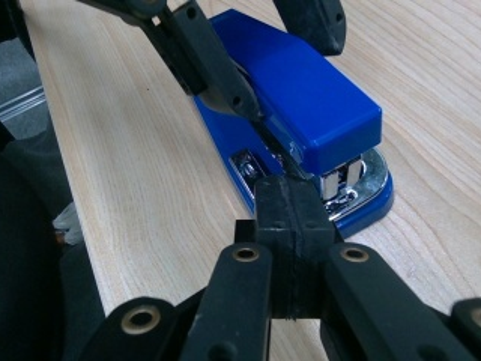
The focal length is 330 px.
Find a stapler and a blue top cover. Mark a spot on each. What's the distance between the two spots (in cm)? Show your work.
Stapler: at (292, 121), depth ≈ 8.8 cm
Blue top cover: at (323, 116), depth ≈ 8.6 cm
Difference across the image ≈ 0.8 cm
Depth difference = 8.8 - 8.6 = 0.2 cm
Distance = √(difference across the image² + depth difference²) = √(0.8² + 0.2²) = 0.8 cm
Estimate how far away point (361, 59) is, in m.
0.176
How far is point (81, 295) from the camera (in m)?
0.200
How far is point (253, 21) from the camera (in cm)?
12.5
